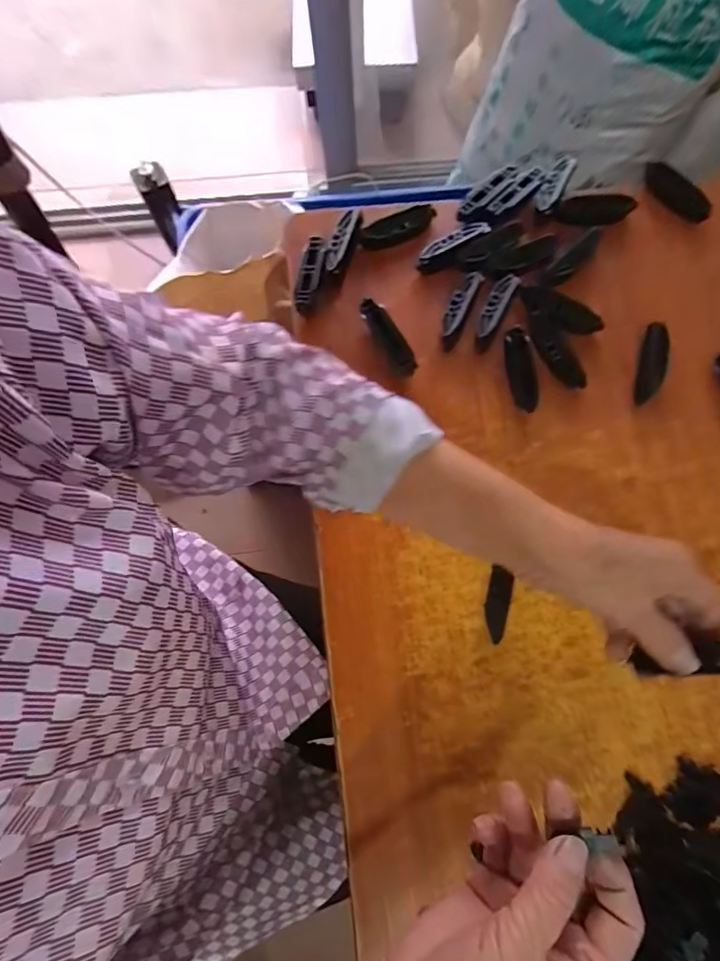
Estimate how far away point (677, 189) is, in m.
0.47
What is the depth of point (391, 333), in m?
0.41
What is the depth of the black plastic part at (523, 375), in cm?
41.9
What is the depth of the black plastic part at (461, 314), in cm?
43.1
